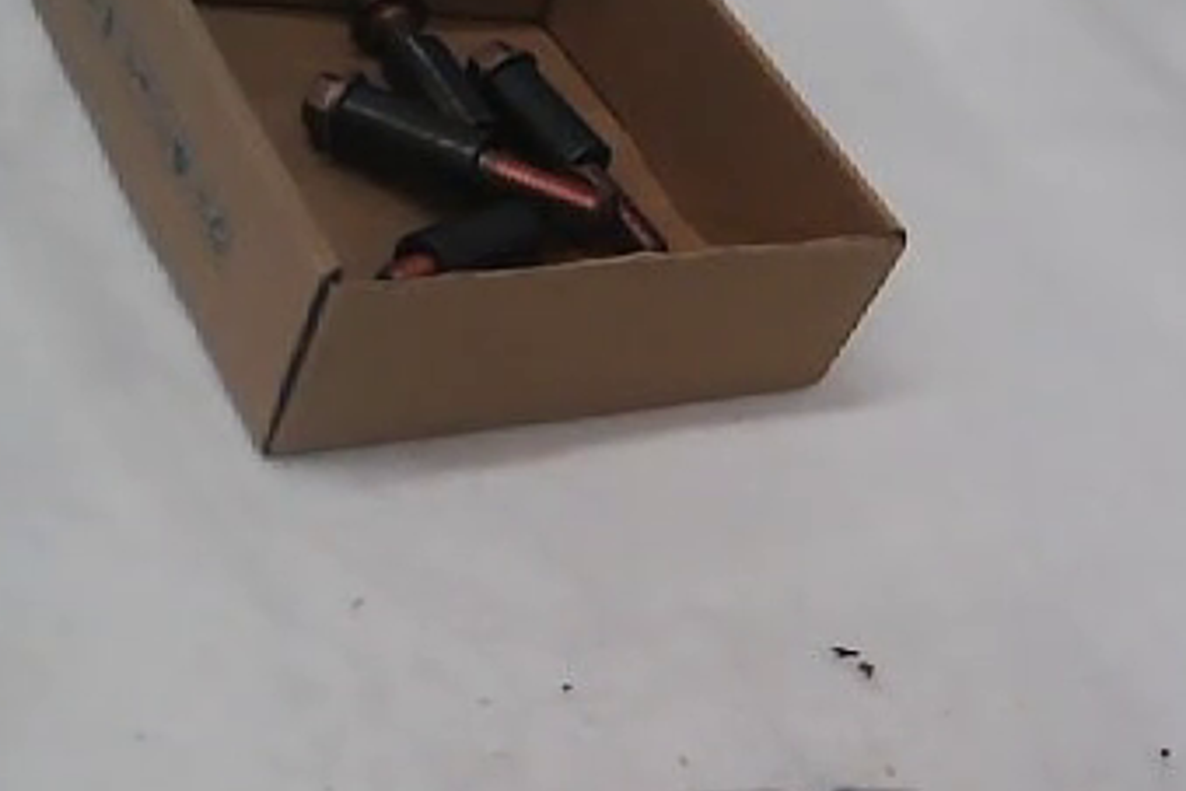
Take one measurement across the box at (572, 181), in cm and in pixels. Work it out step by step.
Actual size: about 18.0 cm
Edges: (91, 119), (896, 223)
Size in the image = sqrt((896 - 91)^2 + (223 - 119)^2) = 812 px
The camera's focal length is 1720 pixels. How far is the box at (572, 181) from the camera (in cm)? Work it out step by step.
Depth = focal length * actual size / size in the image = 1720 * 18.0 / 812 = 38.1 cm
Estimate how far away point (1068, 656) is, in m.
0.407
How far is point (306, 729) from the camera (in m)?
0.303
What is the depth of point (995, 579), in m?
0.414
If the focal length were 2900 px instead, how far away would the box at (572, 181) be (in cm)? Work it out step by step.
Depth = focal length * actual size / size in the image = 2900 * 18.0 / 812 = 64.3 cm
